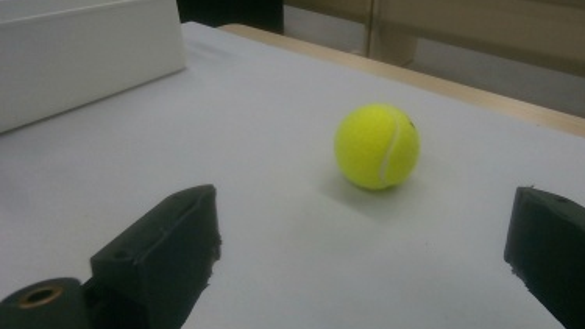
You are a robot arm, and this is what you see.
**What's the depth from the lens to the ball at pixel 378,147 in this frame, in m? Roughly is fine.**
0.24

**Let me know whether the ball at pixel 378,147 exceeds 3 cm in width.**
Yes

